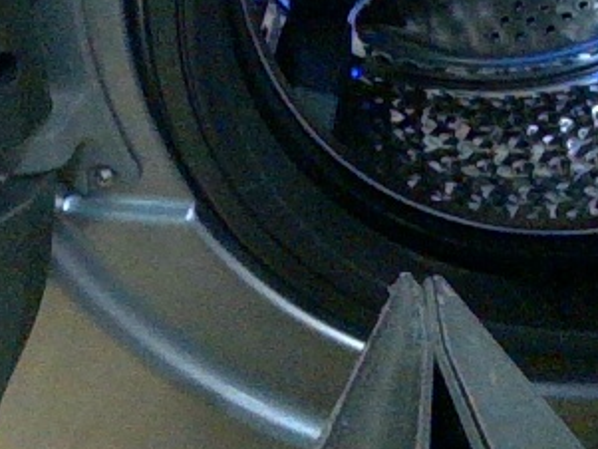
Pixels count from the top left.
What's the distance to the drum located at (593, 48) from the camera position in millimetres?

750 millimetres

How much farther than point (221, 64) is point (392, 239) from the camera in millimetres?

101 millimetres

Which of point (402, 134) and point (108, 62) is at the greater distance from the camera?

Point (402, 134)

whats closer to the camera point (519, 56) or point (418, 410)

Point (418, 410)

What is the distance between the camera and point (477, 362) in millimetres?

81 millimetres

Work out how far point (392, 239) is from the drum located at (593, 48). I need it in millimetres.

445 millimetres

